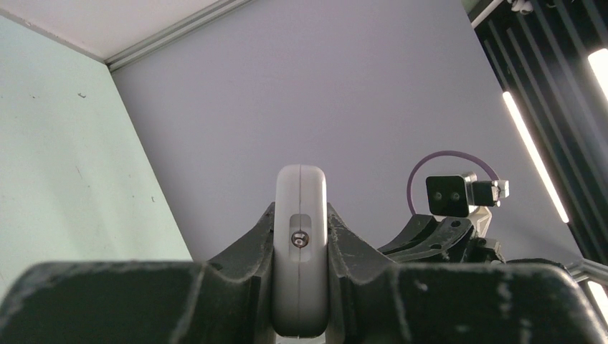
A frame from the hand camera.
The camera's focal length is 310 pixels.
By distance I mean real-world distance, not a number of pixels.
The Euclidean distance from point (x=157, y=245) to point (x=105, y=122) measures 30.9 centimetres.
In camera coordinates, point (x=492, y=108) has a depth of 80.4 centimetres.
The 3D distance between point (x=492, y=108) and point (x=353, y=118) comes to 36.4 centimetres.
